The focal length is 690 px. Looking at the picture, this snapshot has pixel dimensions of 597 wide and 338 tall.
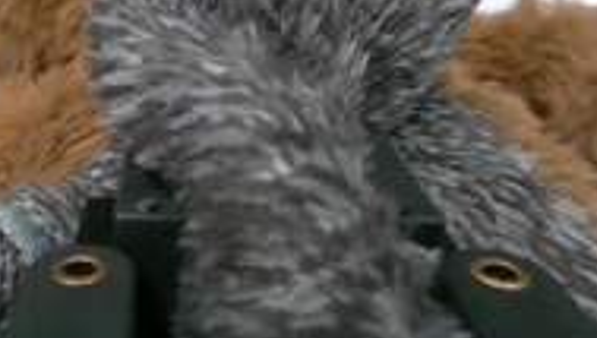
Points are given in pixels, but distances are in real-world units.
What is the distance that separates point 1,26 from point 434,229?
131mm

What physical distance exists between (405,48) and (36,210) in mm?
56

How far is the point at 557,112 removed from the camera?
0.506 feet

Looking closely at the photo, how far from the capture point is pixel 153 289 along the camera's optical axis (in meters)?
0.081

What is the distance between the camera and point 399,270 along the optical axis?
0.236ft

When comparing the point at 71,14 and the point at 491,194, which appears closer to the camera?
the point at 491,194

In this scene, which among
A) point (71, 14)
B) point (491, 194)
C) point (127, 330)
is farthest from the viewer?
point (71, 14)

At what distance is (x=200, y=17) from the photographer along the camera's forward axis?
8.6 centimetres

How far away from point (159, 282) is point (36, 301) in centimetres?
1.7

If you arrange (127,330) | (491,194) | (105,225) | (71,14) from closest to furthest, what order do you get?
(127,330) < (105,225) < (491,194) < (71,14)

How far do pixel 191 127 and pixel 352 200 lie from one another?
20 mm

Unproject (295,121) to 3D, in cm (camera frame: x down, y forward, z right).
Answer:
(-0.5, 7.9, -0.1)

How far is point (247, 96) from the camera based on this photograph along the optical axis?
0.080 m

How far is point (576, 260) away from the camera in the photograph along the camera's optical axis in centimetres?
10.0

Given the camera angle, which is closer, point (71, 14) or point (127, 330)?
point (127, 330)

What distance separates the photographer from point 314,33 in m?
0.089

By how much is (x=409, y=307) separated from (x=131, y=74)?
0.044 metres

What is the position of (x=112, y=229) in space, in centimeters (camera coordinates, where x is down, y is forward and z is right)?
(0.7, 8.3, -2.3)

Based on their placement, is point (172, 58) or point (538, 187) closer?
point (172, 58)

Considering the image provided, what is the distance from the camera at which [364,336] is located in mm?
63

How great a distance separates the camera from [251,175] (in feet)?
0.242

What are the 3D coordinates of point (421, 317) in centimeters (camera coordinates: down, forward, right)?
(1.4, 7.0, 1.1)

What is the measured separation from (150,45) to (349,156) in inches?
1.12
